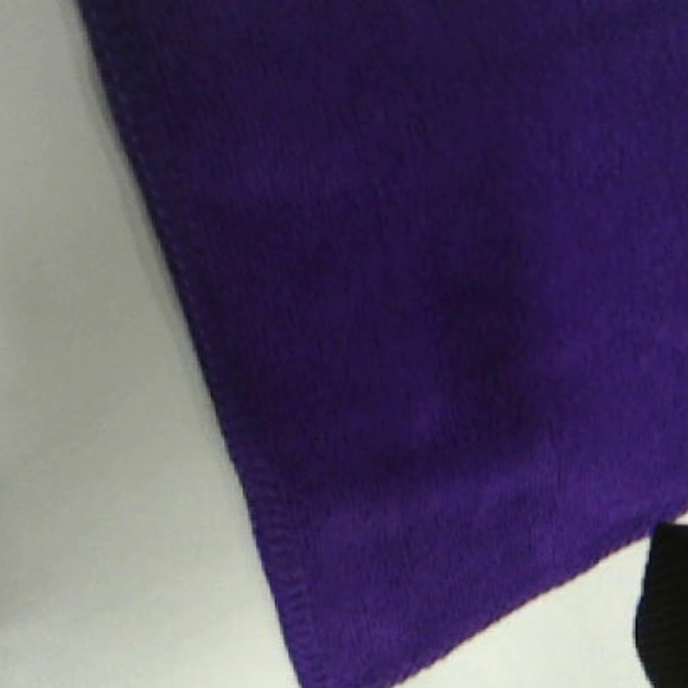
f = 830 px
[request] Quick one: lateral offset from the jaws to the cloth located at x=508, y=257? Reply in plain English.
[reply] 3.5 centimetres right, approximately.
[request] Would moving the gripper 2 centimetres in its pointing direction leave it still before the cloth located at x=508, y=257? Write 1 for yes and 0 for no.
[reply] 1
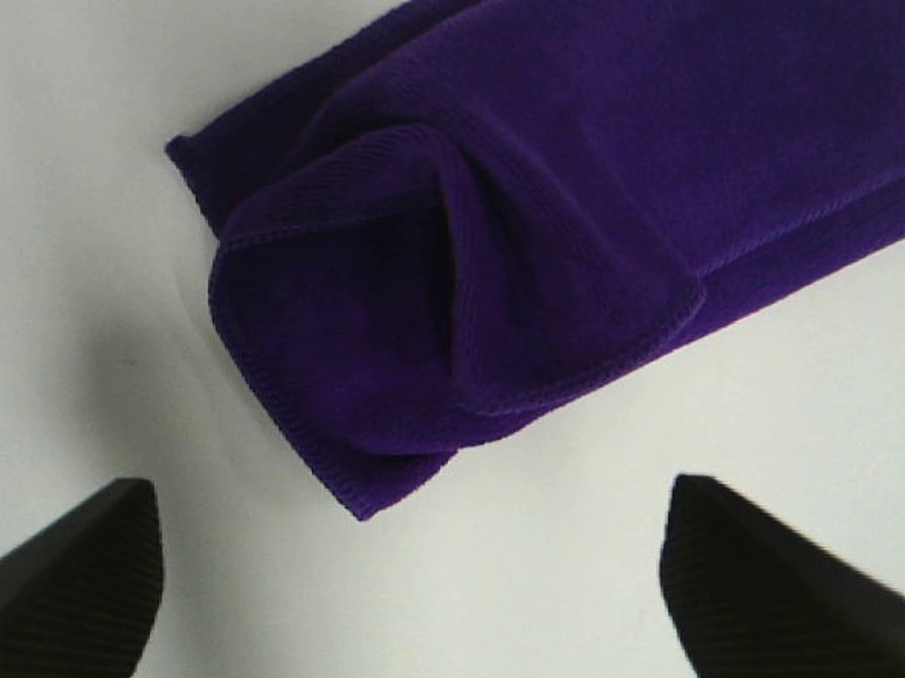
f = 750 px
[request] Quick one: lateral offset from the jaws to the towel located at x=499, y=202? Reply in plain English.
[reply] 2.3 centimetres right, approximately.
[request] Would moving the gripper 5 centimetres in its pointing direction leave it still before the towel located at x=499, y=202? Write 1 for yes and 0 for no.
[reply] 1
